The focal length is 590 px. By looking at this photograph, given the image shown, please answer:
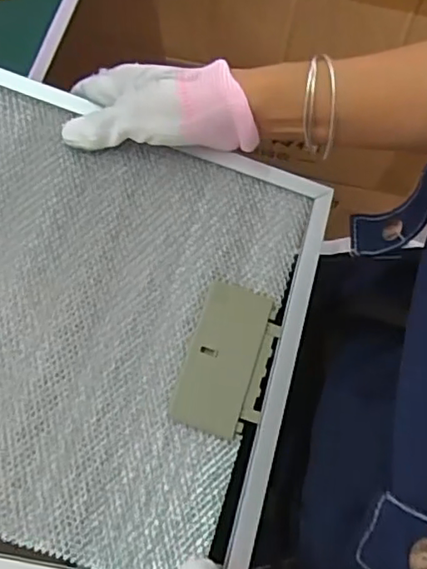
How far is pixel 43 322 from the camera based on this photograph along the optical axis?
347 millimetres

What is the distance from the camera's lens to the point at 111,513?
0.33 meters

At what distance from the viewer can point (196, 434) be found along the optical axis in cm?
35.1

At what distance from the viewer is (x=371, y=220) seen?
1.141ft

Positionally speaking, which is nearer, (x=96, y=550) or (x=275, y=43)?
(x=96, y=550)

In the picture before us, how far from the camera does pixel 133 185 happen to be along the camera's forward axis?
37.5 cm

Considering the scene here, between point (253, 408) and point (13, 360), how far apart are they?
0.14m

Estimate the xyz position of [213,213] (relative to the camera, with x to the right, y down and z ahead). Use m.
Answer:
(0.000, -0.046, 0.378)

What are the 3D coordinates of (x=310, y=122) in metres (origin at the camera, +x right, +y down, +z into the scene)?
(0.061, -0.101, 0.358)

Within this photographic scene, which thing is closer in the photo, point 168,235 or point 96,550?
point 96,550

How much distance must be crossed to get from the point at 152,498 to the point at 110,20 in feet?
1.61

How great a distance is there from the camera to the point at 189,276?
36.8 centimetres

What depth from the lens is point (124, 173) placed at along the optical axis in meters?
0.38

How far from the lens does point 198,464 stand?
348 mm

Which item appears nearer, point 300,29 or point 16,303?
point 16,303

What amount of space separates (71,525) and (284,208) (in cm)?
22.2

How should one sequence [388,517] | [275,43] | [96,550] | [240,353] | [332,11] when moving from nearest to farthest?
[388,517]
[96,550]
[240,353]
[332,11]
[275,43]

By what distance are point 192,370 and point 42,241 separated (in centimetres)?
12.1

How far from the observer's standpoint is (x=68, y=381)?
0.34 m

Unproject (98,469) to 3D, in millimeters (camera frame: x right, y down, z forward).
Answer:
(-64, 101, 337)

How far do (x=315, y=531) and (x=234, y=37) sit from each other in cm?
47.3

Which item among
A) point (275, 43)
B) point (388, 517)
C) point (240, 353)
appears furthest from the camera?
point (275, 43)

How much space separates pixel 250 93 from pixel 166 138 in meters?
0.06
